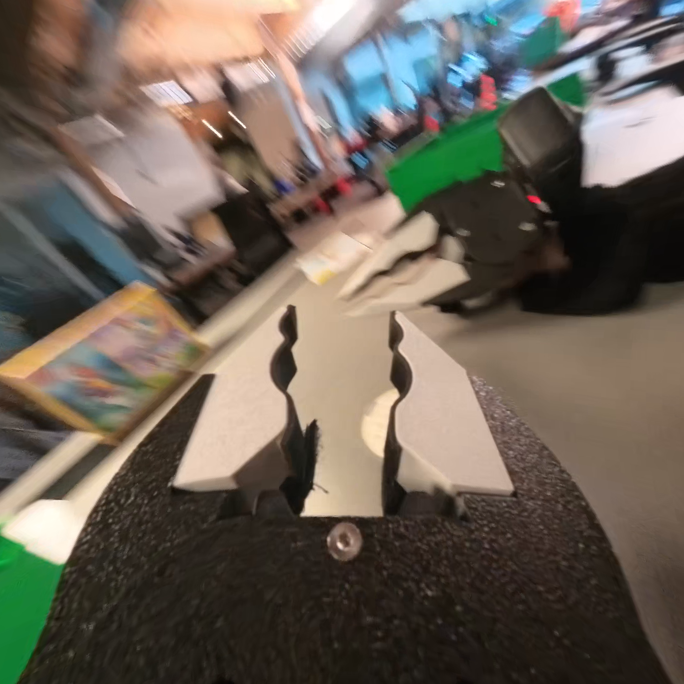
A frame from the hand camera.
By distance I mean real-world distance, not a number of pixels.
the spot at (4, 234) ↔ the spot at (564, 37) distance: 7186 mm.
direct distance the spot at (140, 493)–the spot at (354, 221): 849 mm.
the spot at (275, 291) farther than the spot at (543, 453) by: 571 mm.
sensor-to-spot at (140, 493) distance: 60 mm.
